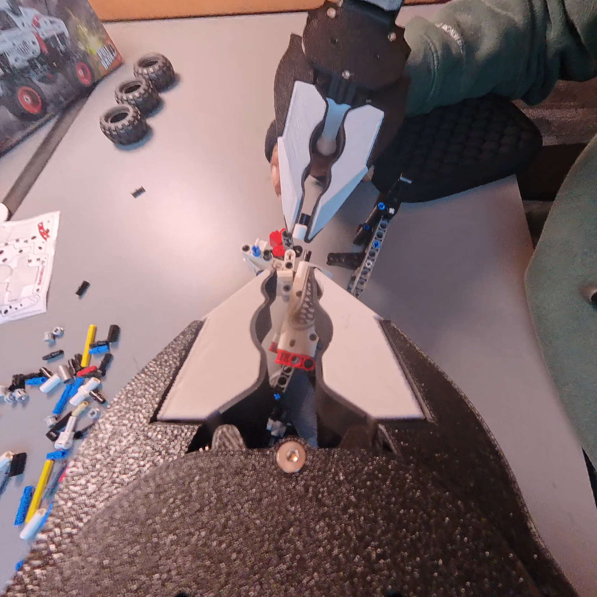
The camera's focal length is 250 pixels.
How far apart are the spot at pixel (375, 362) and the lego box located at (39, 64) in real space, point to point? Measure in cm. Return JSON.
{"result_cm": 56.8}

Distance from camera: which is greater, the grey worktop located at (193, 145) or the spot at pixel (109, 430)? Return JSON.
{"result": "grey worktop located at (193, 145)"}

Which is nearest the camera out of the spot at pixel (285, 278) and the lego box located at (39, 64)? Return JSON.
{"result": "spot at pixel (285, 278)"}

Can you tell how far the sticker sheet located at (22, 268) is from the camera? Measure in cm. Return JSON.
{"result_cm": 27.4}

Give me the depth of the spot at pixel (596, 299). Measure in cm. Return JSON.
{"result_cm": 17.3}

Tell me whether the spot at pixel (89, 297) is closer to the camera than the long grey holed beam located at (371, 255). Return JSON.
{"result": false}

